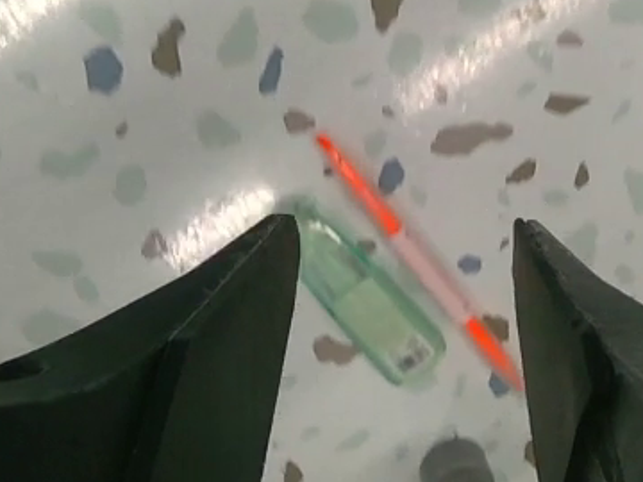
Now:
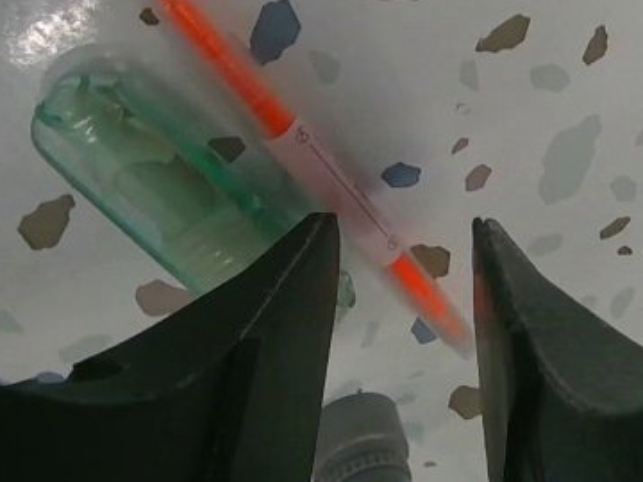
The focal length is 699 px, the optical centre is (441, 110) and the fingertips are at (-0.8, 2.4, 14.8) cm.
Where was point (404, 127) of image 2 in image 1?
[468, 232]
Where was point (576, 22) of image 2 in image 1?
[565, 163]
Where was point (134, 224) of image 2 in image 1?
[318, 288]
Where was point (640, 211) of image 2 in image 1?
[641, 292]
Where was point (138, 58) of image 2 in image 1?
[322, 194]
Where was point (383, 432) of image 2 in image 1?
[472, 462]
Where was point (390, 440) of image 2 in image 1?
[477, 467]
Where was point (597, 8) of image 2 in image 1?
[577, 151]
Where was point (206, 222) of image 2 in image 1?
[357, 286]
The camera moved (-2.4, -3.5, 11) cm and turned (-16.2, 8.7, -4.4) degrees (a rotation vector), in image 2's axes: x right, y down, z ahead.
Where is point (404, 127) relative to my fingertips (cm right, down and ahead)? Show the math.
Match in image 1: (468, 232)
Lens distortion: small
Corrected for the turn = (468, 232) rotated by (16.2, -8.7, 4.4) degrees = (359, 30)
Shift in y = 30 - 127 = -97 px
Pixels from centre = 30 - 110 = -80 px
Depth = (focal length × move down - pixels from centre × move ahead) / shift = (699 × (-3.5) - (-80) × 11) / (-97) = (-2446.5 - (-880)) / (-97) = -1566.5 / (-97) = 16.1 cm
Right of the camera = (x - centre x) × depth / focal length = (404 - 441) × 16.1 / 699 = -0.9 cm
Down from the camera = (y - centre y) × depth / focal length = (127 - 110) × 16.1 / 699 = 0.4 cm
Offset = (right, down, depth) - fingertips = (-0.9, 0.4, 16.1) - (-0.8, 2.4, 14.8) = (-0.1, -2.0, 1.3) cm
Would the fingertips close on that exact spot? no
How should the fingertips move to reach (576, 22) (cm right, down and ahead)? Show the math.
Match in image 1: (565, 163)
Lens distortion: small
Corrected for the turn = (565, 163) rotated by (16.2, -8.7, 4.4) degrees = (461, -31)
Shift in x = 461 - 576 = -115 px
Pixels from centre = 461 - 441 = 20 px
Depth = (focal length × move right - pixels from centre × move ahead) / shift = (699 × (-2.4) - 20 × 11) / (-115) = (-1677.6 - 220) / (-115) = -1897.6 / (-115) = 16.5 cm
Right of the camera = (x - centre x) × depth / focal length = (576 - 441) × 16.5 / 699 = 3.2 cm
Down from the camera = (y - centre y) × depth / focal length = (22 - 110) × 16.5 / 699 = -2.1 cm
Offset = (right, down, depth) - fingertips = (3.2, -2.1, 16.5) - (-0.8, 2.4, 14.8) = (4.0, -4.5, 1.7) cm
Would the fingertips close on that exact spot? no
